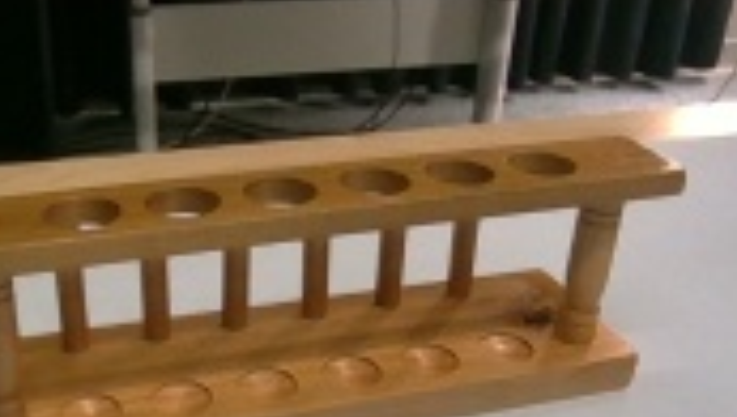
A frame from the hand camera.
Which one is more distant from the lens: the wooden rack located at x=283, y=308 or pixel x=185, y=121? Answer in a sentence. Pixel x=185, y=121 is the more distant one.
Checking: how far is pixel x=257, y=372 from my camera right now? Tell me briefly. Maybe 0.315 m.
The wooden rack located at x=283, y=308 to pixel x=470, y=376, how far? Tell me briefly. roughly 0.075 m
